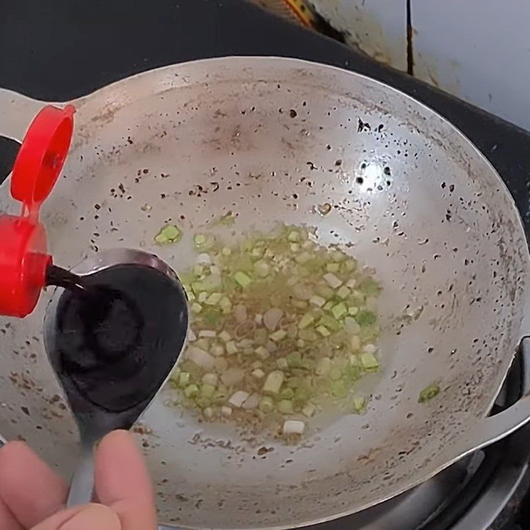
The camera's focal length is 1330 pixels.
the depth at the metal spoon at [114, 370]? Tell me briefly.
Roughly 399 mm from the viewpoint.
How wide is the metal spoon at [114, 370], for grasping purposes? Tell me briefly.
Around 41 mm, I'd say.
